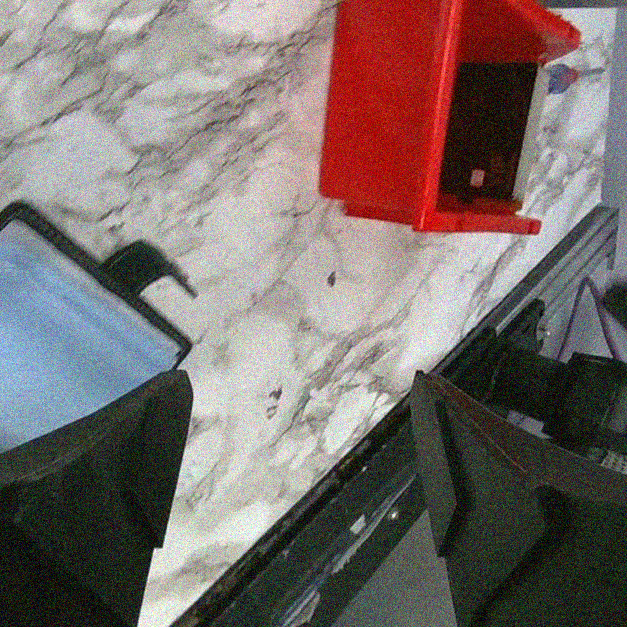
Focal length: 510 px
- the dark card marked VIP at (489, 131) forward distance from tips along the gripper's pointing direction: 0.240 m
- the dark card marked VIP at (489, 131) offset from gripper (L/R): right: 0.120 m
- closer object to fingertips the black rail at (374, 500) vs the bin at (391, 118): the bin
